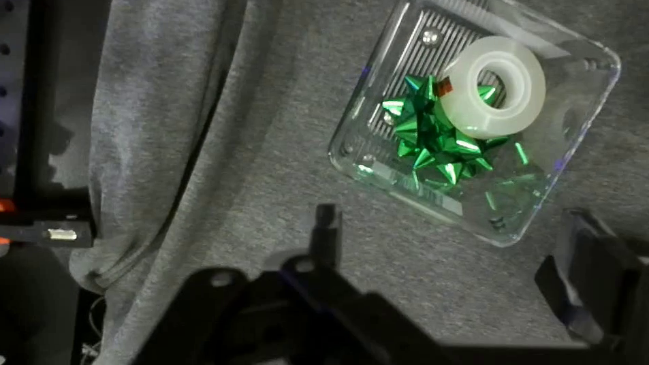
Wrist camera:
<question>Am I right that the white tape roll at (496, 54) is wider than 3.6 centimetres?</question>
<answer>Yes.</answer>
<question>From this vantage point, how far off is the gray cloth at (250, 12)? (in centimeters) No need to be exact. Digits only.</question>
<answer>27</answer>
